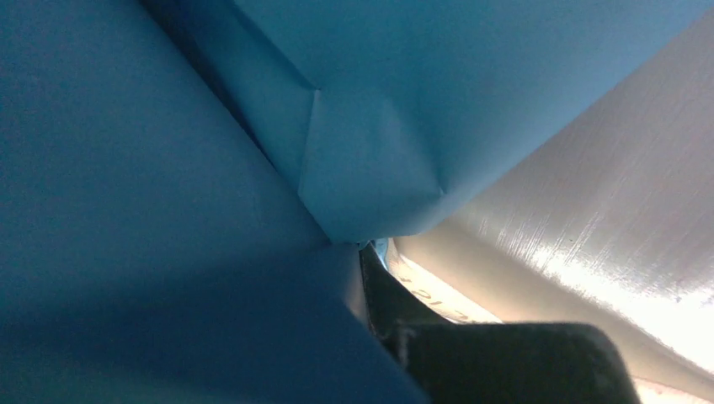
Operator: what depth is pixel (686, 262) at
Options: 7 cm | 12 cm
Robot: 7 cm
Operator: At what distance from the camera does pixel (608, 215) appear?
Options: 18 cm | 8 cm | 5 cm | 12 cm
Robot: 8 cm
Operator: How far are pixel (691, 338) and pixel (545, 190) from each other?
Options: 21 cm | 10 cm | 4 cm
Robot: 4 cm
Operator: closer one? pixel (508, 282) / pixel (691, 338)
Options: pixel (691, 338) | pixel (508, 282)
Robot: pixel (691, 338)
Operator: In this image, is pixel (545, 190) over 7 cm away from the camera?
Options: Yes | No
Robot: Yes
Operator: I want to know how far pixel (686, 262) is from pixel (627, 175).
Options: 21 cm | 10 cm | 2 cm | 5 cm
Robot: 2 cm
